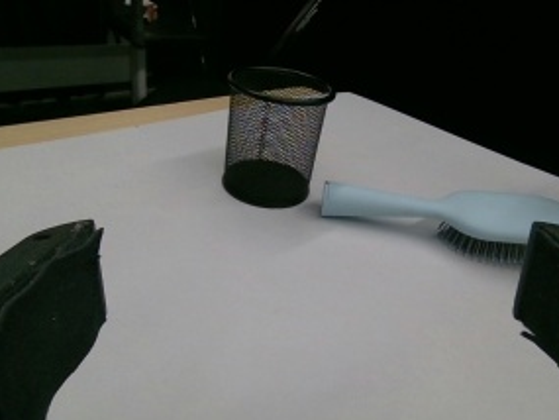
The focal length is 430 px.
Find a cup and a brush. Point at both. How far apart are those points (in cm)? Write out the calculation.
Cup: pixel (271, 159), depth ≈ 35.2 cm
Brush: pixel (489, 218), depth ≈ 34.2 cm
Difference in the image plane ≈ 18.2 cm
Depth difference = 35.2 - 34.2 = 1.0 cm
Distance = √(difference in the image plane² + depth difference²) = √(18.2² + 1.0²) = 18.2 cm
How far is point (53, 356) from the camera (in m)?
0.074
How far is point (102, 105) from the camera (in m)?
2.036
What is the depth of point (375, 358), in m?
0.258
